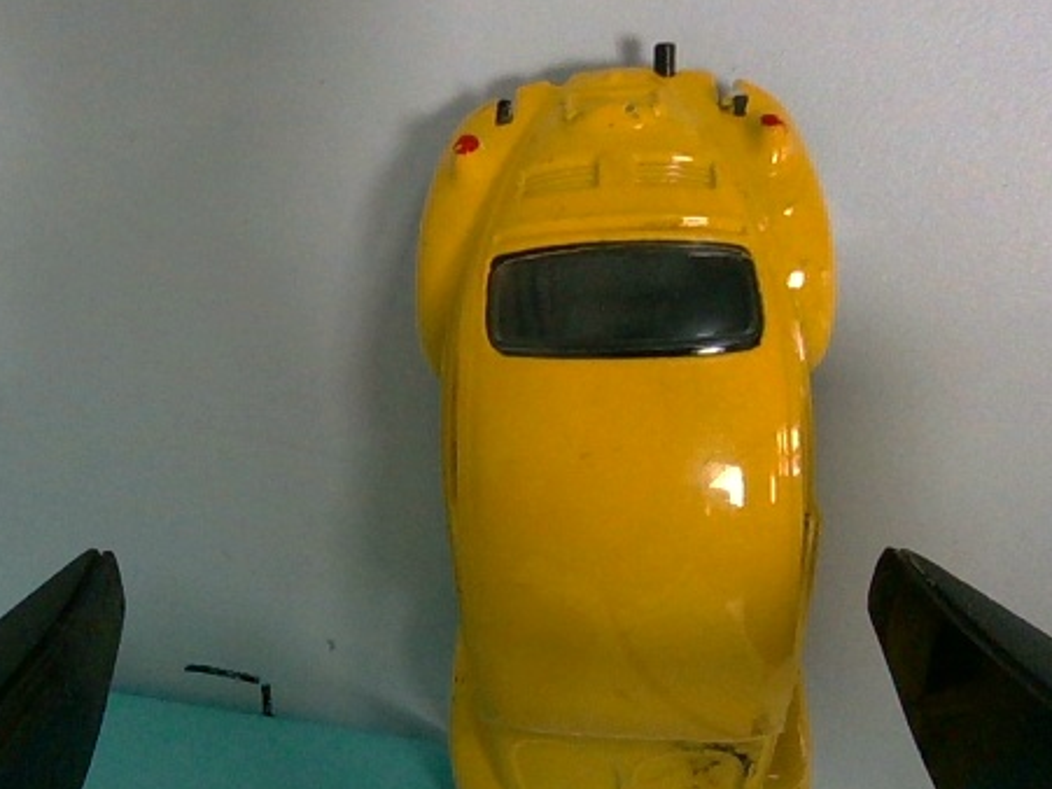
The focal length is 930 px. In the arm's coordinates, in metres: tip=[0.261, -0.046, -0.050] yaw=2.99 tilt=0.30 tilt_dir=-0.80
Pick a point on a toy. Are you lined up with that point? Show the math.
Toy: at (633, 491)
Spot straight below the gripper: (479, 557)
Gap right in the picture: about 0.015 m
Gap up in the picture: about 0.015 m
Picture right, in the arm's axes = (cos(yaw), sin(yaw)) = (cos(2.99), sin(2.99)) = (-0.989, 0.151)
Picture up, in the arm's axes = (-sin(yaw), cos(yaw)) = (-0.151, -0.989)
Move = gap right * picture right + gap up * picture up = 0.015 * (-0.989, 0.151) + 0.015 * (-0.151, -0.989) = (-0.017, -0.013) m
Goal = tip + move = (0.261, -0.046) + (-0.017, -0.013) = (0.244, -0.059) m
Length of the move = sqrt((-0.017)^2 + (-0.013)^2) = 0.021 m
Lined up (within 0.02 m)? 0.021 >= 0.02, so no
